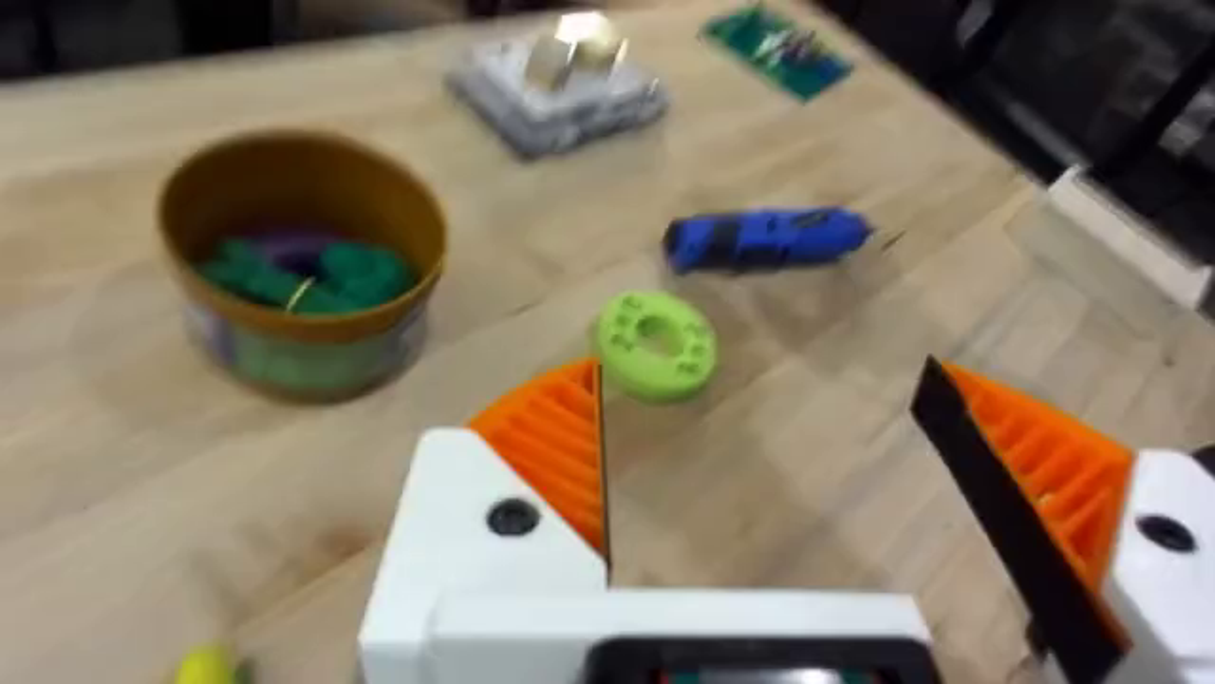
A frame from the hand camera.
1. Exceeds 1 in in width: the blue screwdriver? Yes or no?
yes
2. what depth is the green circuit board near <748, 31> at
Approximately 34.5 in.
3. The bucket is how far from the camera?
The bucket sits about 15.7 in away.
